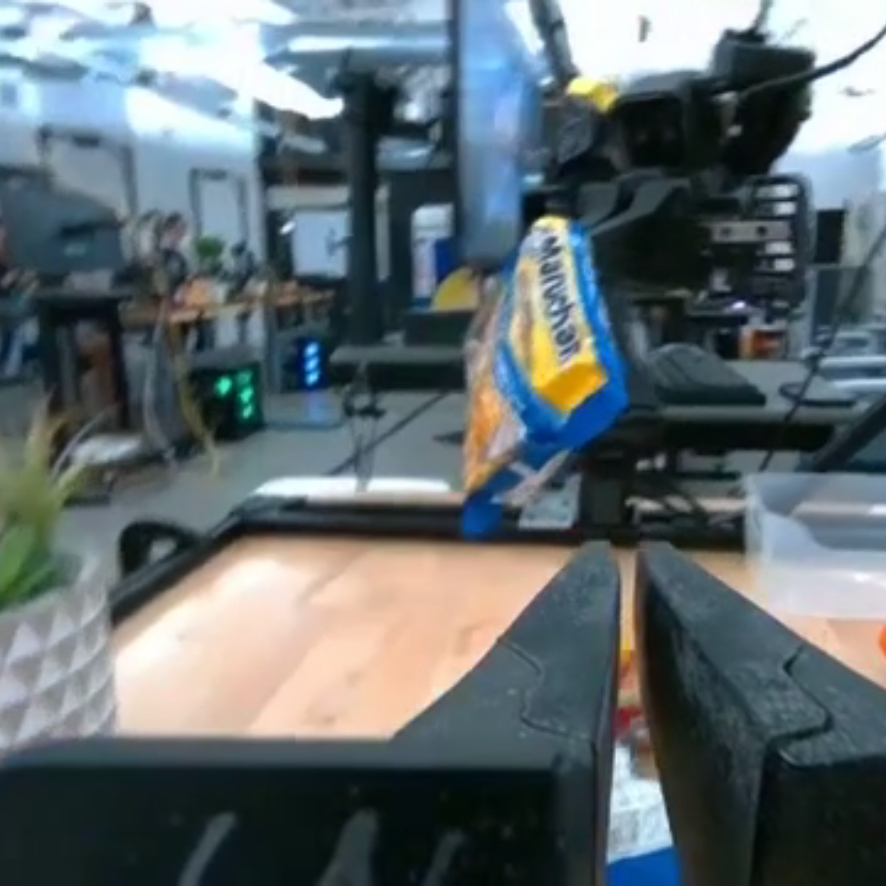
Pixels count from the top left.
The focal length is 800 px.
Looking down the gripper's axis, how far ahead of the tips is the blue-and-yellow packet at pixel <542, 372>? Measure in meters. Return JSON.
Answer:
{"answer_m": 0.27}
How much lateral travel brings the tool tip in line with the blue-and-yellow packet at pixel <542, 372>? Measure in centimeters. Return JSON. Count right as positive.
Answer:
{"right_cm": -2}
